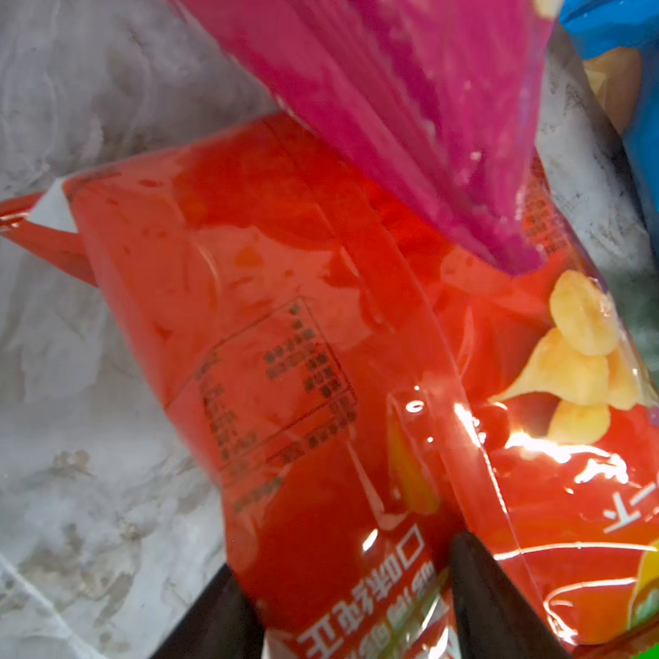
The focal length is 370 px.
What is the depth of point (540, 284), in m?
0.096
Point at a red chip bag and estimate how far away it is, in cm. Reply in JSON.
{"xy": [397, 394], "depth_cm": 7.8}
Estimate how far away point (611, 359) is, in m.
0.101
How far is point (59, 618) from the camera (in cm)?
13.6
